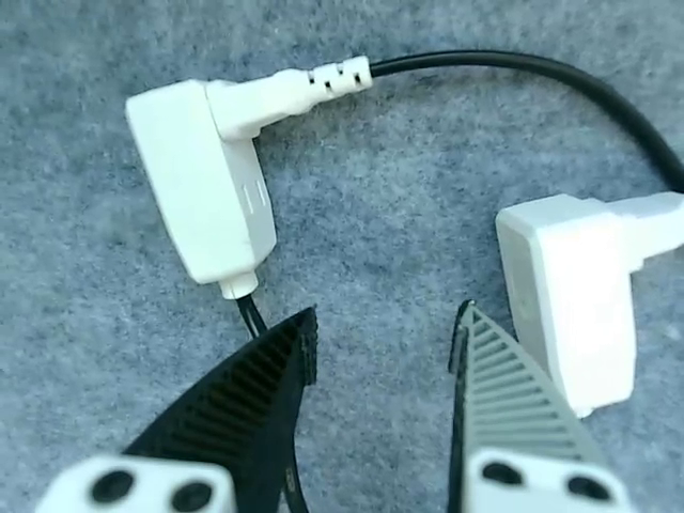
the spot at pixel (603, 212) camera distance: 109 mm
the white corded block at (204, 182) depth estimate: 117 mm
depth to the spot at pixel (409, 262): 144 mm
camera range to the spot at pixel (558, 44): 119 mm
